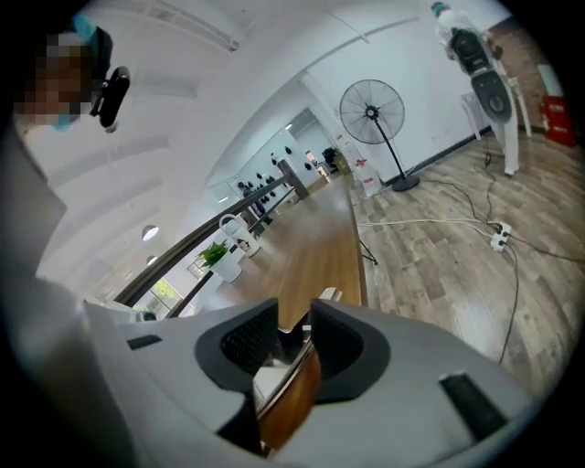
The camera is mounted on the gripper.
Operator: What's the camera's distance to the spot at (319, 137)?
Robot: approx. 247.8 in
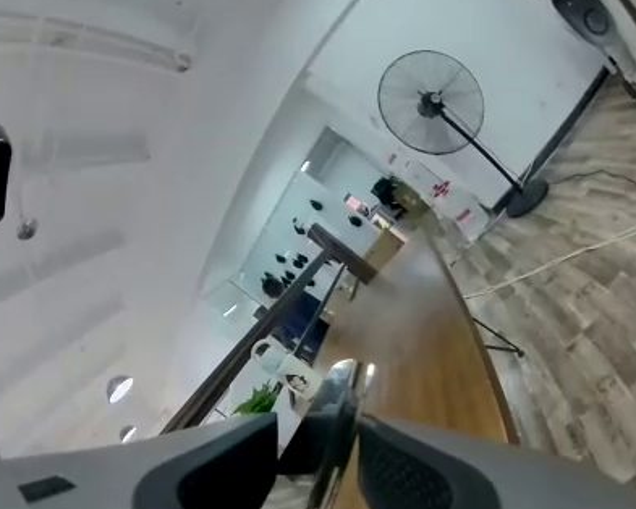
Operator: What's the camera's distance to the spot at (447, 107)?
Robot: approx. 63.1 in
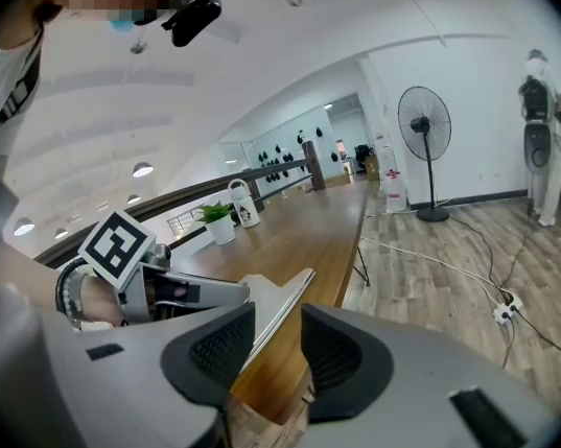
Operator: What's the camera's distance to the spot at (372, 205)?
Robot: approx. 99.2 in
